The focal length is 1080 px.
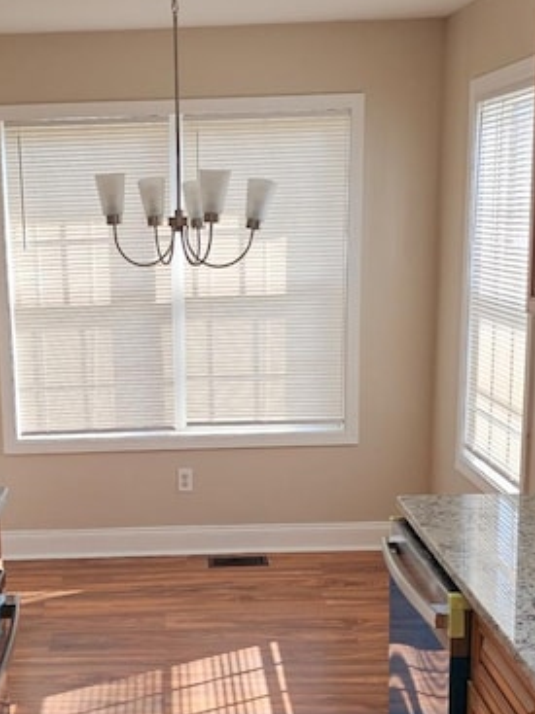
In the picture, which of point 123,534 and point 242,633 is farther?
point 123,534

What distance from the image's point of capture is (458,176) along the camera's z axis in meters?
4.99

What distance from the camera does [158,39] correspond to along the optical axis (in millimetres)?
5106

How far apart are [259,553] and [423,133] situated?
2165mm

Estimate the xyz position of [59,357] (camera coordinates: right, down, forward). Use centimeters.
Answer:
(-103, 0, 530)

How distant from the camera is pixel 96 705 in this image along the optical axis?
3768 millimetres

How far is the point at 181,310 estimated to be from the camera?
17.4 feet

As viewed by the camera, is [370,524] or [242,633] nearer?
[242,633]

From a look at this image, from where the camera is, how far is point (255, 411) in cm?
545

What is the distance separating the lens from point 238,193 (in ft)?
17.2

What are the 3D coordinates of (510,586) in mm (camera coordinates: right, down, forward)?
(520, 499, 2387)

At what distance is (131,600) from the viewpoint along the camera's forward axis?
4.79 metres

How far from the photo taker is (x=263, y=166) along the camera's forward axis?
5.25 metres

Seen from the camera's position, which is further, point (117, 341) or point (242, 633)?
point (117, 341)

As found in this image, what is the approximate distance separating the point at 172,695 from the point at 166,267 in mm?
2179

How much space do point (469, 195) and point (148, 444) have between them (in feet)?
6.25

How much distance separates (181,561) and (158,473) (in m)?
0.45

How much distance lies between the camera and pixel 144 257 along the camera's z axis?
17.3 ft

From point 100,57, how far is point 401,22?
1.39 meters

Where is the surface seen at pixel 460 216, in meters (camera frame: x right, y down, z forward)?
(0.83, -0.61, 4.97)

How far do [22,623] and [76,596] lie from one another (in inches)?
14.7
